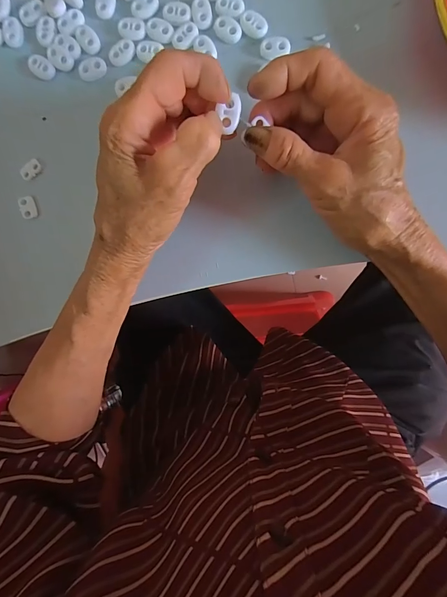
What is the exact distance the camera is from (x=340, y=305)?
45.8 cm

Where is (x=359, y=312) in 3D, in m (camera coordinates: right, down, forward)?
(0.183, 0.019, 0.446)

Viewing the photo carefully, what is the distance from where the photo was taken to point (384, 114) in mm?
181

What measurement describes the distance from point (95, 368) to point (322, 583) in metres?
0.195

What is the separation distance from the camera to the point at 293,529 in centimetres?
20.2

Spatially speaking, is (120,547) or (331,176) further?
(120,547)

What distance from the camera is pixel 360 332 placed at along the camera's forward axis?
1.459ft

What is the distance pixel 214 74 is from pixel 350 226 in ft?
0.375

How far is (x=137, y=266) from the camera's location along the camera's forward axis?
0.696ft

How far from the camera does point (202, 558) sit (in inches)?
7.55

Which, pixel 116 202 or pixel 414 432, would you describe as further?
pixel 414 432

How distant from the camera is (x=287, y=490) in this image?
236 millimetres

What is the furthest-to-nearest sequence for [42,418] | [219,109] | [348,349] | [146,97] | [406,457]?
[348,349] → [406,457] → [42,418] → [219,109] → [146,97]

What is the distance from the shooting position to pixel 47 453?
9.64 inches

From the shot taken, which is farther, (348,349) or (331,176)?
(348,349)

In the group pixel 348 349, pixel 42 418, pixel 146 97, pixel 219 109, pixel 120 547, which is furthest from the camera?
pixel 348 349

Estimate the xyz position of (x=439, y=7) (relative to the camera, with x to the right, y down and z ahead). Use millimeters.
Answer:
(139, -187, 213)

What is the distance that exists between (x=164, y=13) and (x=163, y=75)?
133 millimetres

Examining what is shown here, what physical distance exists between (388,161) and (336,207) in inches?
1.46

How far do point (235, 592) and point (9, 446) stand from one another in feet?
0.599

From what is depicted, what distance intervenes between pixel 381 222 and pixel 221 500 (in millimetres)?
210

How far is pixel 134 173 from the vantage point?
0.179 meters

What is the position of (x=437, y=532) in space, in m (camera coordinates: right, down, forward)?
(0.130, 0.142, 0.201)
